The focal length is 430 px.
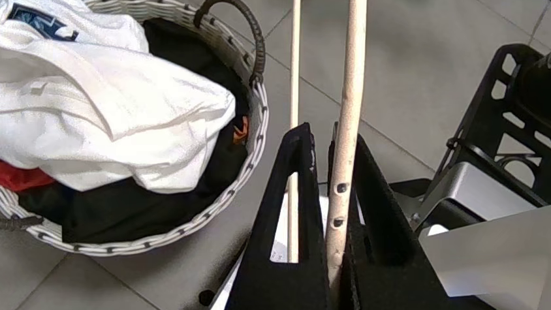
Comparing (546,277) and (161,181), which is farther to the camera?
(161,181)

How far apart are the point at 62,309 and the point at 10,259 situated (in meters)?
0.13

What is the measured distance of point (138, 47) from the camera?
1.648 ft

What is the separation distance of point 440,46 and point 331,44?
12.57 inches

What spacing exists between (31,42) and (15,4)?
43 millimetres

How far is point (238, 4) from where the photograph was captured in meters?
0.55

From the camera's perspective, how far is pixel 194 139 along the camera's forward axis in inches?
20.27

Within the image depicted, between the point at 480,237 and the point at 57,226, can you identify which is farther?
the point at 57,226

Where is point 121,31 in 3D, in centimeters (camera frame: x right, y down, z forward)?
(-17.6, -14.2, 49.3)

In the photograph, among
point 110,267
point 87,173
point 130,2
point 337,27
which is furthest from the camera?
point 337,27

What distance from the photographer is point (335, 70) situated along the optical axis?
3.410ft

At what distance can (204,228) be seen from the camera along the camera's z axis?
844mm

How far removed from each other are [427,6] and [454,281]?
100.9 cm

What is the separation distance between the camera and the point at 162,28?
1.974 feet

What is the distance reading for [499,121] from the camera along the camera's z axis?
1.729 ft

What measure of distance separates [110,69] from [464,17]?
1.08m

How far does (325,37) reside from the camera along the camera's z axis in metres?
1.07

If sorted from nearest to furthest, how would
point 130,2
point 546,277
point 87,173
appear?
point 546,277 → point 87,173 → point 130,2

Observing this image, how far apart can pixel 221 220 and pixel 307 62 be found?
438 millimetres

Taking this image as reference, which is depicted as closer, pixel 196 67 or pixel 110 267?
pixel 196 67

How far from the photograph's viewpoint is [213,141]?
57.2cm

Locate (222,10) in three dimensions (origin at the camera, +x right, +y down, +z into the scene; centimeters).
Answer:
(-12.4, -34.1, 100.9)

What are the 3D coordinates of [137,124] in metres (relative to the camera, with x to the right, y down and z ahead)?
(-0.149, -0.033, 0.467)
